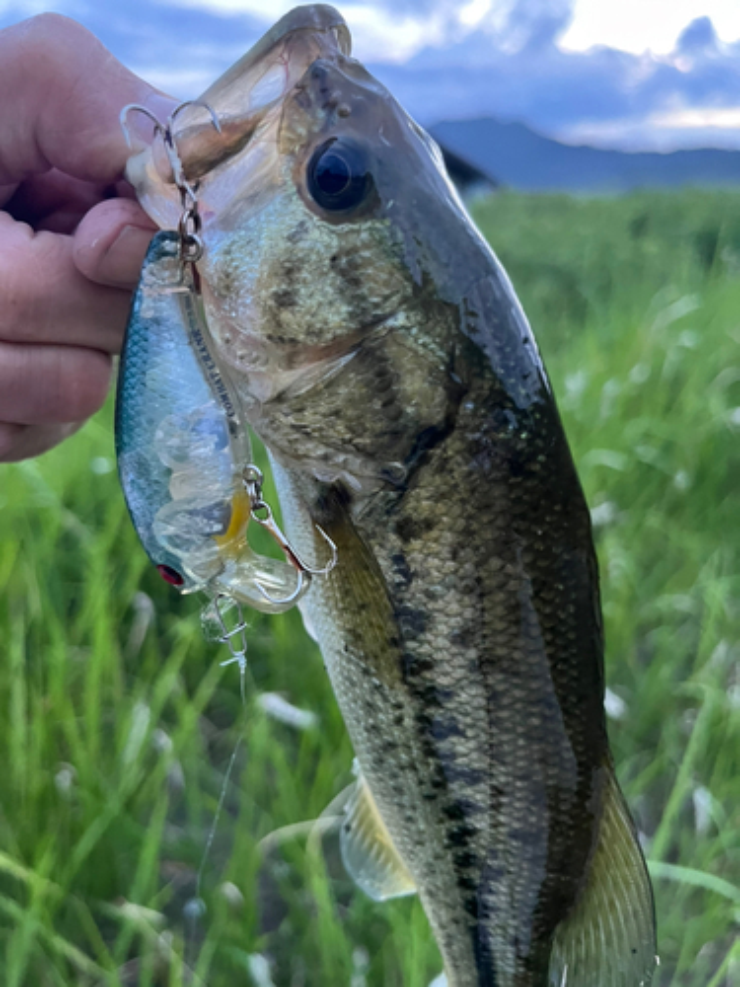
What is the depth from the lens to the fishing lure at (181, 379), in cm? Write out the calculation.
Edges: (129, 105), (269, 615)
True size parallel to the image plane ≈ 8.8 cm
Size in the image = √((269 - 129)² + (615 - 105)²) = 529 px
Focal length ≈ 790 px
Depth = focal length · true size / size in the image = 790 · 8.8 / 529 = 13.1 cm
